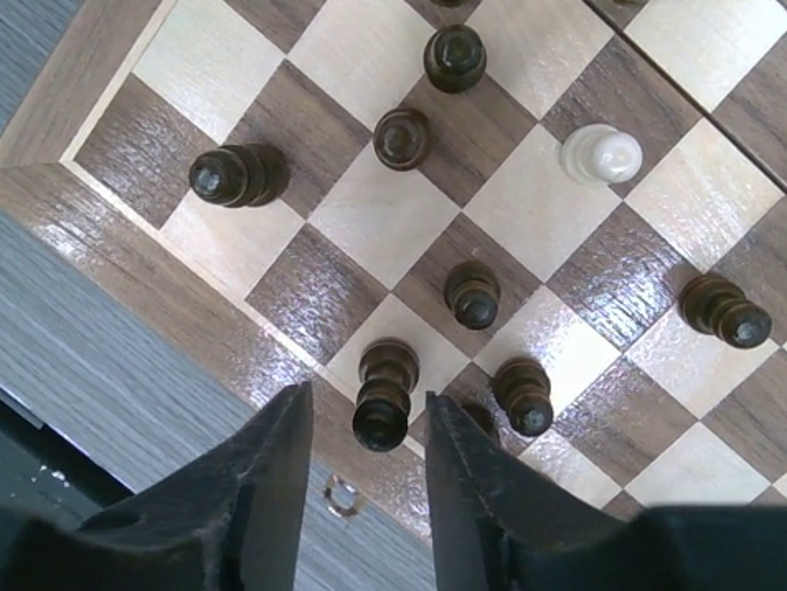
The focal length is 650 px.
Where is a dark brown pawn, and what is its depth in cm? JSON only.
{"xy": [386, 364], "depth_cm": 17.2}
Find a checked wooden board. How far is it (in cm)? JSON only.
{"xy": [207, 42], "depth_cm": 16.8}
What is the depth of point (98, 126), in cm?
17.6
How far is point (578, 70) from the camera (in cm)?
16.2
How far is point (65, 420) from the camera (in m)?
0.230
